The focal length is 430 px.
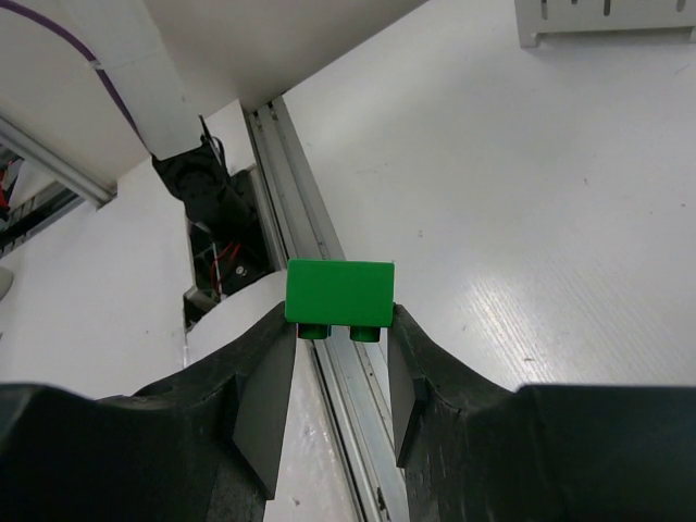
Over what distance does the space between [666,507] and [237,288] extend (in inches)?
19.69

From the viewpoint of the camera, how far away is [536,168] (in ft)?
1.382

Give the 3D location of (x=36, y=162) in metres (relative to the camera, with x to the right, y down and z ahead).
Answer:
(-0.517, -0.153, 0.678)

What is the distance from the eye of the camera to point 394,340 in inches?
4.62

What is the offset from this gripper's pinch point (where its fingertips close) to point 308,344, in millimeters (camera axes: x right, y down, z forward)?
(-43, 67, 279)

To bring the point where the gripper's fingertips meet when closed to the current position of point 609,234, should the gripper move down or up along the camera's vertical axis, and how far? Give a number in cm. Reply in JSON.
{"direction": "up", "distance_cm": 3.9}

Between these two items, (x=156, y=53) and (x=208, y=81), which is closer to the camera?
(x=156, y=53)

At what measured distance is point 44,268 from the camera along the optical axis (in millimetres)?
735

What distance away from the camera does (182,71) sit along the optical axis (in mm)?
672

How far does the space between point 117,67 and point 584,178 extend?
42.6cm

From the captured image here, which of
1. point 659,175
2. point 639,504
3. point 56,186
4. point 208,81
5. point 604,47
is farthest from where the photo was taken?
point 56,186

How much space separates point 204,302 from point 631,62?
544mm

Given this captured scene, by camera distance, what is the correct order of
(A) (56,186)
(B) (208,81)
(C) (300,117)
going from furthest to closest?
(A) (56,186) → (B) (208,81) → (C) (300,117)

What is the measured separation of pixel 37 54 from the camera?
0.595 meters

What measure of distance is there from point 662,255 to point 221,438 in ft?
1.222

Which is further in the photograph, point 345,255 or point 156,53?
point 345,255

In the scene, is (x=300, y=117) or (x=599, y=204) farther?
(x=300, y=117)

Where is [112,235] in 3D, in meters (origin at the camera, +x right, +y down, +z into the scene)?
(-0.400, -0.037, 0.692)

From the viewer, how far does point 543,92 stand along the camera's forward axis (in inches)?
18.35

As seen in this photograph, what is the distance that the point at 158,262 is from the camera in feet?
1.978

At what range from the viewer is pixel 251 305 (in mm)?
479

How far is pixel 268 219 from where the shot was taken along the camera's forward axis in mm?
547

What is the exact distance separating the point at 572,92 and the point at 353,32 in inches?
15.84

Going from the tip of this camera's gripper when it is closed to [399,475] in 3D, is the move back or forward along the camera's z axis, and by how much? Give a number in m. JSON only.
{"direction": "forward", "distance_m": 0.190}

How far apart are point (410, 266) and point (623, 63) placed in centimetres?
31.0

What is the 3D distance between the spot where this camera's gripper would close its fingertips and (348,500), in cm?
25.2

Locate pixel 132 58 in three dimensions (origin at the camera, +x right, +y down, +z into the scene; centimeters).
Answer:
(-19.2, -17.0, 36.0)
